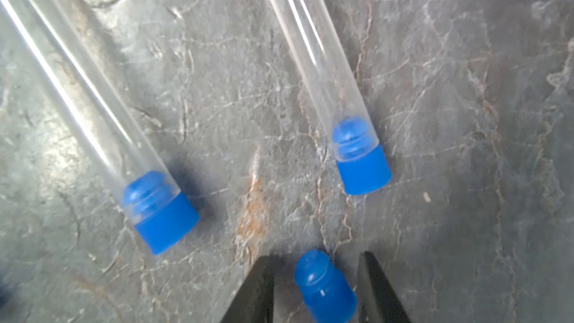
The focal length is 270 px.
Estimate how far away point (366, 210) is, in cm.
10.4
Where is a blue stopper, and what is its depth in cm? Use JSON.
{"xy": [329, 296], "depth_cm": 9.2}
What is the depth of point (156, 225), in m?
0.08
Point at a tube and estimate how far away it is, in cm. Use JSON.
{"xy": [113, 134], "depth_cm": 8.9}
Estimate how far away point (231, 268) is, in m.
0.10
